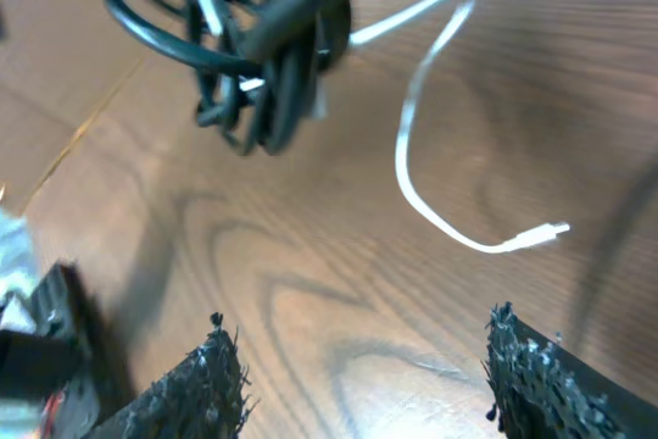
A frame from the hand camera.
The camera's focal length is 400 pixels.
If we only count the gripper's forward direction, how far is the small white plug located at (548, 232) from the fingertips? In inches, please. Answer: Approx. 5.3 inches.
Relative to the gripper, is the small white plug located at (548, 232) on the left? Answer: No.
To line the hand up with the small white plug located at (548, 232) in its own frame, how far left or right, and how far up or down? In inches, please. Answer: 4.5 inches right and 1.2 inches down.
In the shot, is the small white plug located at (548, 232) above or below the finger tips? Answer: Above.
